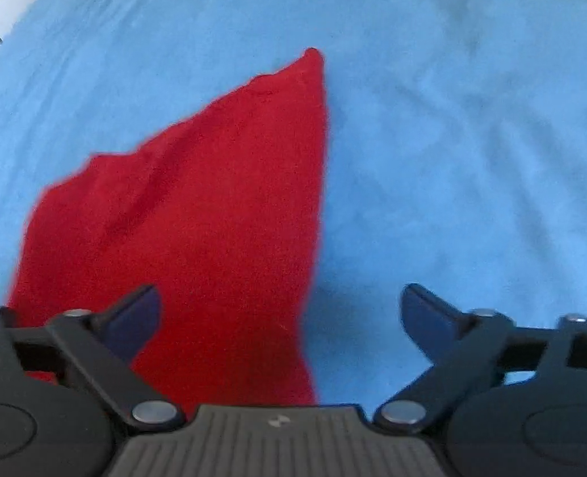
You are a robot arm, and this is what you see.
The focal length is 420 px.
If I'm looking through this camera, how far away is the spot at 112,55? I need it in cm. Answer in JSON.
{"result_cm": 40.9}
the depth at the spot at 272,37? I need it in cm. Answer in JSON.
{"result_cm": 30.2}
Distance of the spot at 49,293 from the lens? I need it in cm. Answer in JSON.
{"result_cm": 21.9}
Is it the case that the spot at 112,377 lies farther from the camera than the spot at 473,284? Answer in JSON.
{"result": false}
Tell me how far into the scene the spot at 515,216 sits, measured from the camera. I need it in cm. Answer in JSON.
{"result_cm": 17.0}
